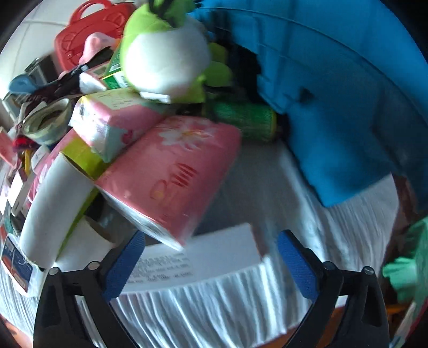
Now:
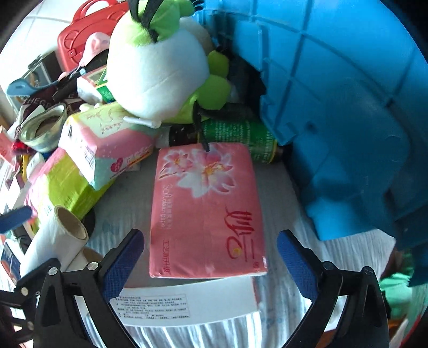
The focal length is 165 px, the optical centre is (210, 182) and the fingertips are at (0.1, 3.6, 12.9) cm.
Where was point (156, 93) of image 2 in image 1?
[169, 72]
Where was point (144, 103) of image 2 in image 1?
[157, 80]
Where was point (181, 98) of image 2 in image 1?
[191, 77]
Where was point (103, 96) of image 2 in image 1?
[109, 86]
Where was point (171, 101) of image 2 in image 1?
[182, 79]
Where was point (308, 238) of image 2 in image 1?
[314, 206]
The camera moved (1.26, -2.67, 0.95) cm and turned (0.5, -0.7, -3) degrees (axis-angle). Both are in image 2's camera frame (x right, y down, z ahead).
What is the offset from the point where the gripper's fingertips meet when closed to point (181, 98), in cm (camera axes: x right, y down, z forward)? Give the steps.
Match in image 1: (191, 77)
Lens distortion: too large to triangulate
Estimated depth ≈ 14.7 cm
Right of the camera ≈ -2.9 cm
Down from the camera ≈ -8.3 cm
From the fingertips = (right, down, depth) - fingertips = (-2.9, -8.3, 14.7) - (0.1, 3.6, 12.9) = (-3.0, -11.9, 1.8) cm
If I closed now, would that point be between the fingertips? no
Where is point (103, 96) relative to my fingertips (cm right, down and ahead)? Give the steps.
Match in image 1: (109, 86)
Lens distortion: too large to triangulate
Estimated depth ≈ 19.0 cm
Right of the camera ≈ -16.8 cm
Down from the camera ≈ -13.4 cm
From the fingertips = (right, down, depth) - fingertips = (-16.8, -13.4, 19.0) - (0.1, 3.6, 12.9) = (-16.9, -17.0, 6.1) cm
If I closed now, would that point be between the fingertips? no
